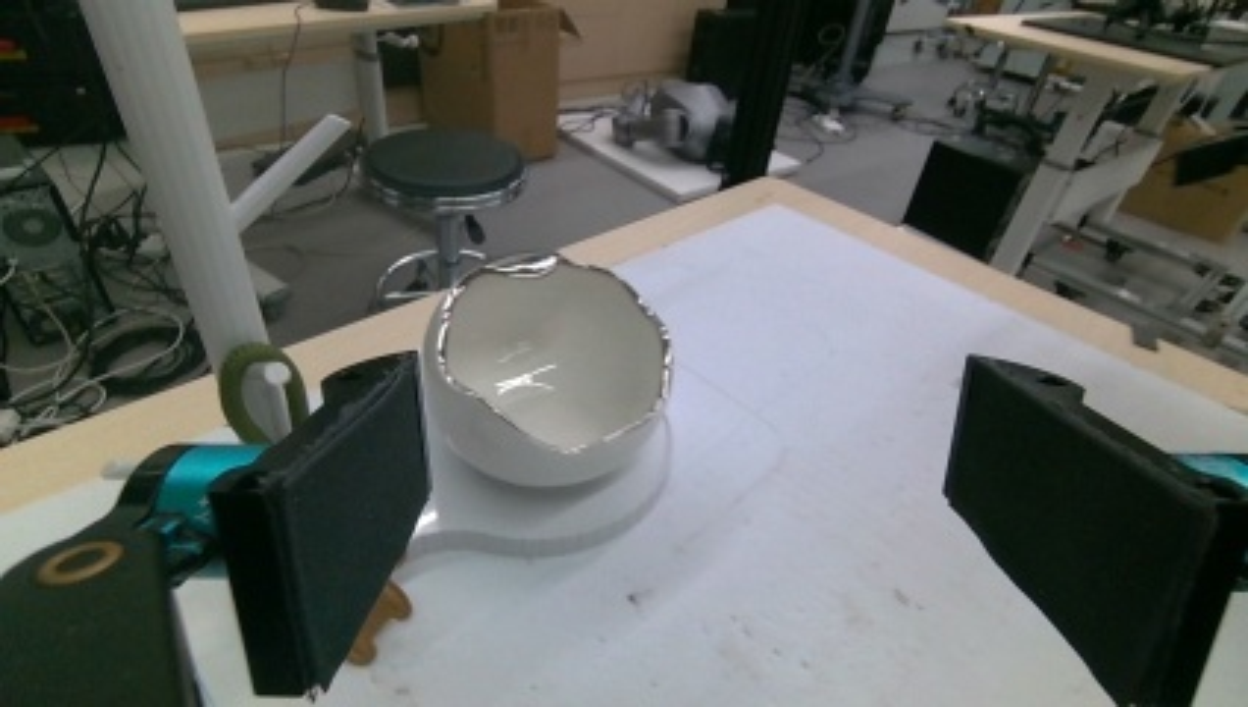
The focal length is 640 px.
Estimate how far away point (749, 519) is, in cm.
37.4
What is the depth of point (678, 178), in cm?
241.9
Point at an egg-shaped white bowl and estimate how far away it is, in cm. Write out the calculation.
Position in the image: (548, 346)
Edge pixels: (546, 257), (546, 484)
Span in the image = 484 − 257 = 227 px
True span ≈ 12.8 cm
Depth = focal length × true span / span in the image = 640 × 12.8 / 227 = 36.1 cm
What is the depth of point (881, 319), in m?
0.569
